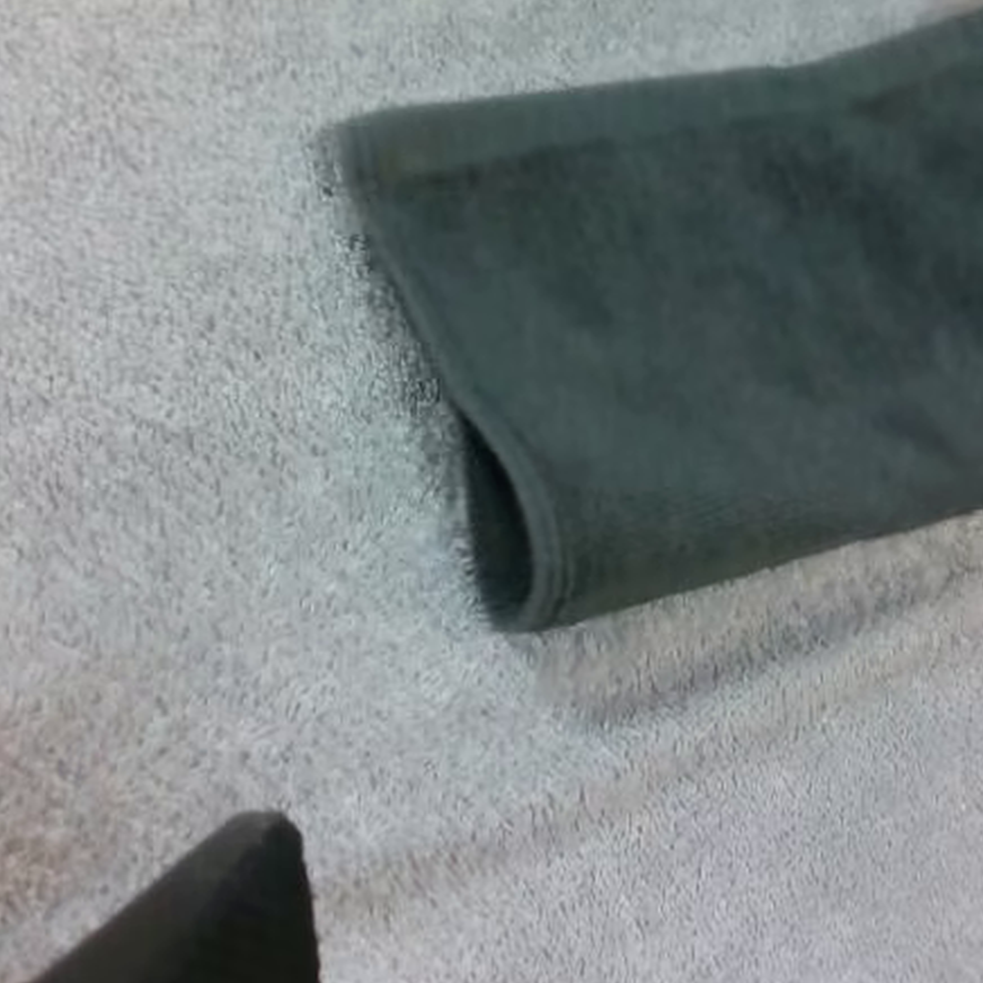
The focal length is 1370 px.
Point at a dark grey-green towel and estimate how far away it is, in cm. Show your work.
Location: (749, 321)
Edges: (812, 64), (937, 518)
Apparent size = sqrt((937 - 812)^2 + (518 - 64)^2) = 471 px
Physical size: about 13.7 cm
Depth = focal length * physical size / apparent size = 1370 * 13.7 / 471 = 39.8 cm
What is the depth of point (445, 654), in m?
0.316
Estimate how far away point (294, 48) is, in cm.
32.7
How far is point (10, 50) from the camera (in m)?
0.291
